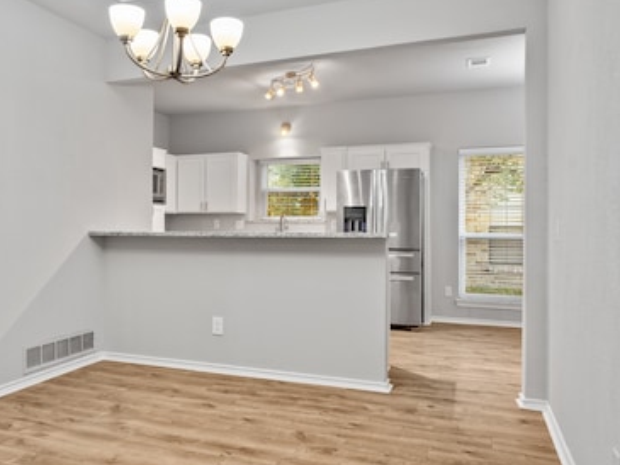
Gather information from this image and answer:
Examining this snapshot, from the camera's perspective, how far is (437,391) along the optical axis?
3.69 metres

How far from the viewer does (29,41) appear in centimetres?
342

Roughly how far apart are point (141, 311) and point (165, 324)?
232 millimetres

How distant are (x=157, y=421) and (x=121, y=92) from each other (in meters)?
2.74

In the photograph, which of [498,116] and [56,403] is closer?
[56,403]

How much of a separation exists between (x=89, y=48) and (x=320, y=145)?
3591 mm

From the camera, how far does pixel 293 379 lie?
377cm

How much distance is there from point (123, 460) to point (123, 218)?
245 cm

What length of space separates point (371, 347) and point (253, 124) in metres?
4.44

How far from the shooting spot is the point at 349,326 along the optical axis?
3.67 meters

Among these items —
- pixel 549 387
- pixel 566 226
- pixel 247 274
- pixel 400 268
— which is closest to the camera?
pixel 566 226

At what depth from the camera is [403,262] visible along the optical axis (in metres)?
6.30

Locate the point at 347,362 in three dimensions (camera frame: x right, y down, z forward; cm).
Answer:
(23, 85, 368)

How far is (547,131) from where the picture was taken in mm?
3286

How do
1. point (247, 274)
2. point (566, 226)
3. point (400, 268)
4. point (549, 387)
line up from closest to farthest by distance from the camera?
point (566, 226) → point (549, 387) → point (247, 274) → point (400, 268)

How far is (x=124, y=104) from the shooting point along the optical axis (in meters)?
4.41

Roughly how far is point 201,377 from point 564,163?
257cm

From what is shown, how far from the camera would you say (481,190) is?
6.75m

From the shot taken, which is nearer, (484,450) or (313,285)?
(484,450)

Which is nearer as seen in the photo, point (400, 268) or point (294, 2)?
point (294, 2)

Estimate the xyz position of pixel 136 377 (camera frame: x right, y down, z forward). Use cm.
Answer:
(-121, 101, 371)

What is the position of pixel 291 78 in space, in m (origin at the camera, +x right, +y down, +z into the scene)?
(-0.22, -1.61, 5.77)

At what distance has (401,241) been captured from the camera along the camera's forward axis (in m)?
6.32
